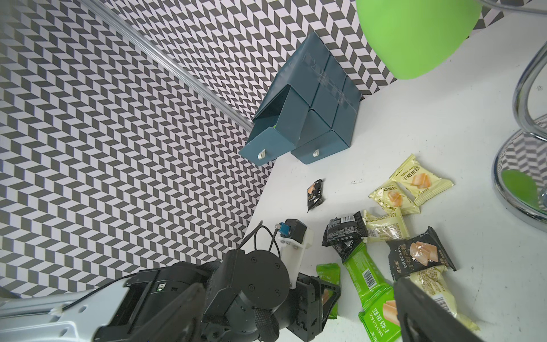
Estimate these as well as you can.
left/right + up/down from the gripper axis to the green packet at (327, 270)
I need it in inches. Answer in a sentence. The gripper should go 2.9 in to the right and 8.6 in down.
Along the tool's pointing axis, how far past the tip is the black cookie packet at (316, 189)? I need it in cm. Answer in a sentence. Along the tool axis, the black cookie packet at (316, 189) sits beyond the tool tip by 38.0 cm.
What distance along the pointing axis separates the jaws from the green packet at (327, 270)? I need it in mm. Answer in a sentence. Counting only the direction the gripper points, the green packet at (327, 270) is ahead of the jaw tips by 190 mm.
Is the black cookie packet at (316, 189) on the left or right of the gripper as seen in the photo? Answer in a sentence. Relative to my fingers, the black cookie packet at (316, 189) is on my right.
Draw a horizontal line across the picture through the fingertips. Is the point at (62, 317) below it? Yes.
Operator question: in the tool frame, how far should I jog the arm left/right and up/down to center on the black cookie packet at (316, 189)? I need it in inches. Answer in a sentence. It's 2.9 in to the right and 6.5 in down in the gripper's frame.
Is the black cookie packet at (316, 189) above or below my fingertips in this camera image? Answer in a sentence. The black cookie packet at (316, 189) appears above the fingertips in the camera image.
